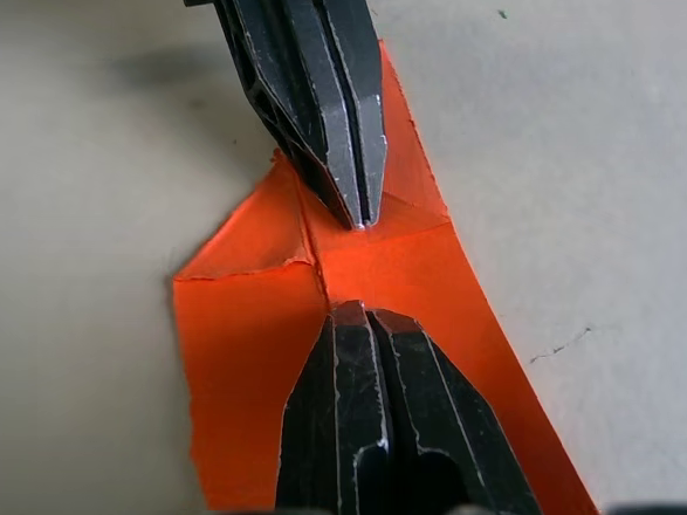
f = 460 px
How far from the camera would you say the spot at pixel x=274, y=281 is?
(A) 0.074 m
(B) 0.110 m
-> B
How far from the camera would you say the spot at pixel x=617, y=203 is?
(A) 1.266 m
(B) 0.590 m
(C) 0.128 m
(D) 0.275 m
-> C
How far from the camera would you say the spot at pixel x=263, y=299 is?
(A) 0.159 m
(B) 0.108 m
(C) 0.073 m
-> B
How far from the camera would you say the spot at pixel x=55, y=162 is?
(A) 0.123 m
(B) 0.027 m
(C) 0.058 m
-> A
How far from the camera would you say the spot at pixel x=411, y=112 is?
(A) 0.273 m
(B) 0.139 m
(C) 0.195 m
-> B
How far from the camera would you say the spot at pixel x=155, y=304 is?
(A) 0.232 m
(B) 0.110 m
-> B
